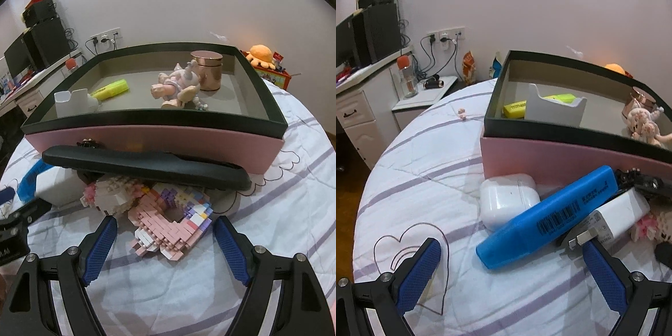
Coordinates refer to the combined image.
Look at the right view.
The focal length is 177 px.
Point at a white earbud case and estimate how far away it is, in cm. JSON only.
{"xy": [507, 197], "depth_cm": 12.0}
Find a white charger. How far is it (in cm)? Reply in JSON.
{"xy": [615, 220], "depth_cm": 9.4}
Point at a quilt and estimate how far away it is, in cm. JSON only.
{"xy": [514, 309], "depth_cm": 9.1}
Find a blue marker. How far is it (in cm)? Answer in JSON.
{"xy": [549, 218], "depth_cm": 10.0}
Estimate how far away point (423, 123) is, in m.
0.191
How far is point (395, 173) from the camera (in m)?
0.145
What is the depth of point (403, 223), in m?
0.117
